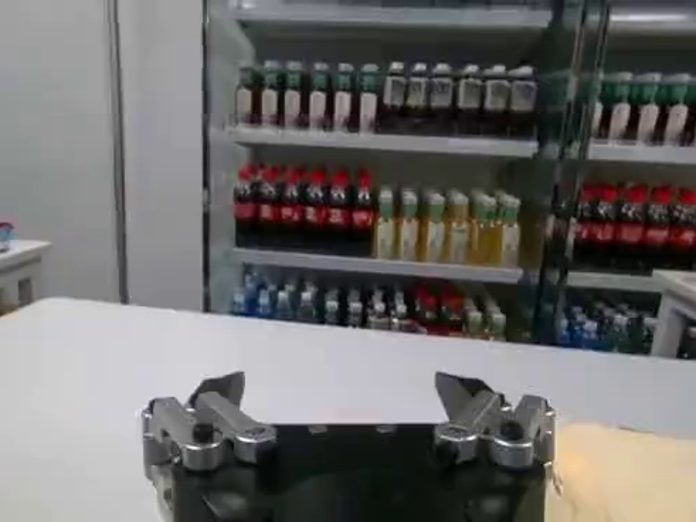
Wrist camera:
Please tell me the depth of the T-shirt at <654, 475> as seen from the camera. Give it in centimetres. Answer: 35.1 cm
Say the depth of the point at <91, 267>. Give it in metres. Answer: 2.087 m
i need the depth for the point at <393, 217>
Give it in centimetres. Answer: 141.7 cm
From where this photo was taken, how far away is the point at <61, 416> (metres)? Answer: 0.403 m
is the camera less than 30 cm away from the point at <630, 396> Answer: No
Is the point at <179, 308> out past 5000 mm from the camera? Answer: No
